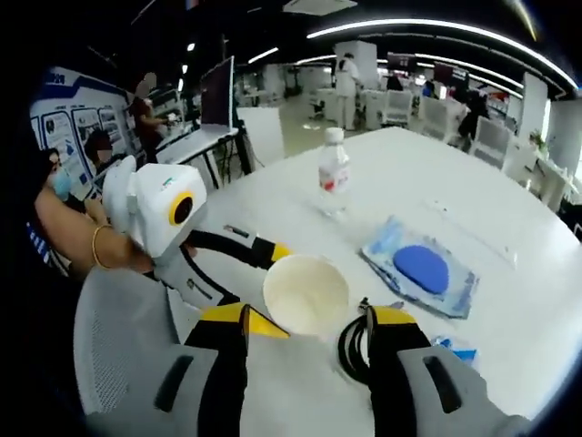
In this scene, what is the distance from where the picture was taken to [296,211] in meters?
0.43

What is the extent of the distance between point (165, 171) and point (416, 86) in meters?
3.82

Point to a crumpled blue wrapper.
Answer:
(453, 350)

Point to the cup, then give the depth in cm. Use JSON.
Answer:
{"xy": [306, 294], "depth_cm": 15.6}

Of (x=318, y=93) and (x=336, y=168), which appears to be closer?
(x=336, y=168)

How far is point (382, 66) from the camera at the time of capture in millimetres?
3381

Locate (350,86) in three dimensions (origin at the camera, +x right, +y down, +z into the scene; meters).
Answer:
(0.809, -2.333, 2.645)

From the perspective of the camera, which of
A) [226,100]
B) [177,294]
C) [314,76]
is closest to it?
[177,294]

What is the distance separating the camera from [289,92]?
462.6 cm

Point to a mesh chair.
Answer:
(127, 350)

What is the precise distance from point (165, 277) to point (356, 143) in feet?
2.54

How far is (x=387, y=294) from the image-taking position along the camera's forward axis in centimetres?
25.7

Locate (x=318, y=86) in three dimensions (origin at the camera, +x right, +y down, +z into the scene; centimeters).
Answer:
(42.6, -380.9, 443.1)

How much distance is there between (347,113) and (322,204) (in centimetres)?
335.2

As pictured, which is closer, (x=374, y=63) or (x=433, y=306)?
(x=433, y=306)

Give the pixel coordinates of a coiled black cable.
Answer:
[356,344]

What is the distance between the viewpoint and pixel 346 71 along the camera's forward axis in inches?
96.89

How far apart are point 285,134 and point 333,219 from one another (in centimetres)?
349.6

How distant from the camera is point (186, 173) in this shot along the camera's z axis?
0.381ft

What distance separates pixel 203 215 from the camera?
164 millimetres

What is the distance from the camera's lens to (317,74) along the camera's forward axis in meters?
4.26
